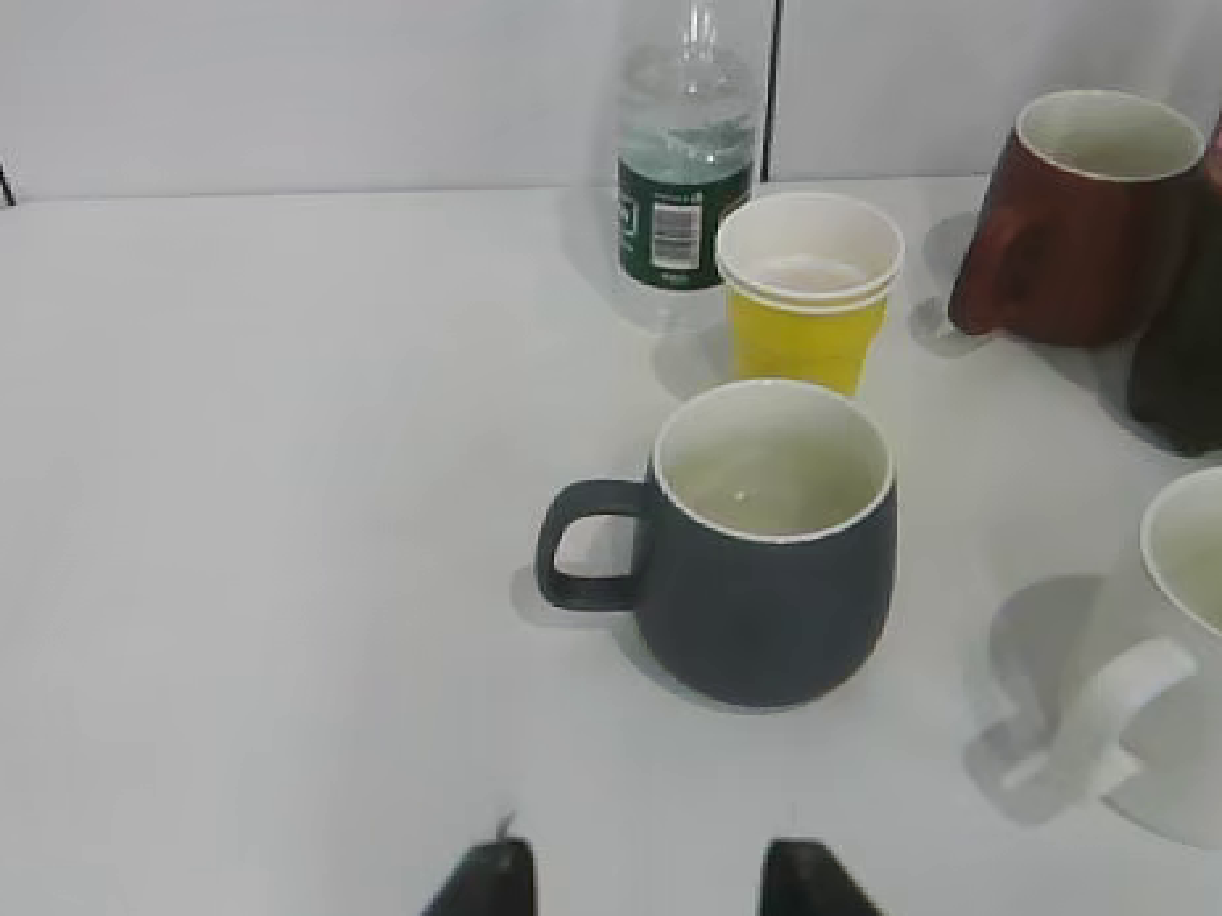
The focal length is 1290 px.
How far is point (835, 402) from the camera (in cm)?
42.6
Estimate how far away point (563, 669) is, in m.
0.45
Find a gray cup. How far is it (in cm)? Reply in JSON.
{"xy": [771, 542], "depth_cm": 38.5}
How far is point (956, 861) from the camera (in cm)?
39.6
